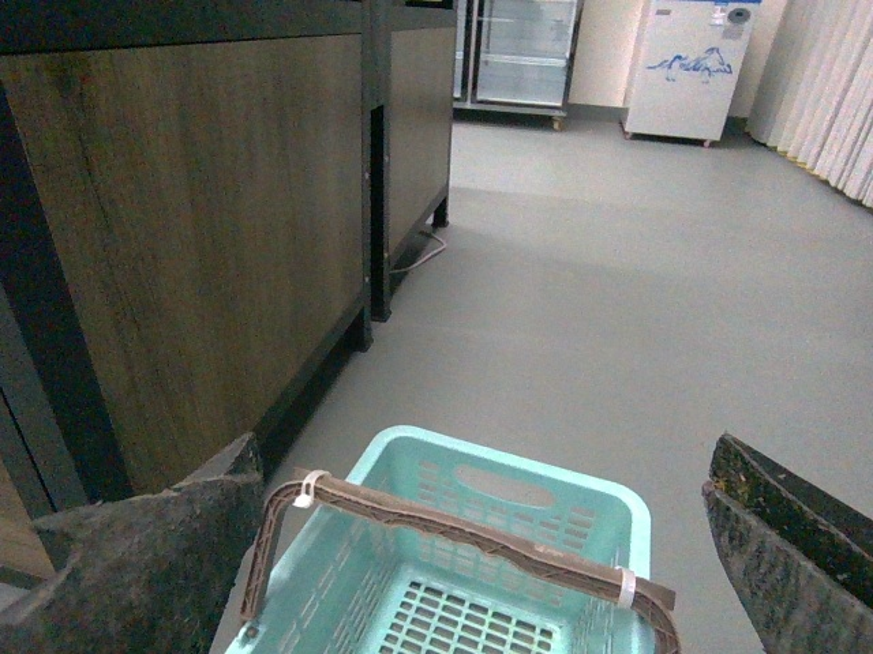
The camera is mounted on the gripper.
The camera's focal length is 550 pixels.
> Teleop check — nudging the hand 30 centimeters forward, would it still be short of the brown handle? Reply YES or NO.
NO.
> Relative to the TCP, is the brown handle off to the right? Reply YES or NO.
YES.
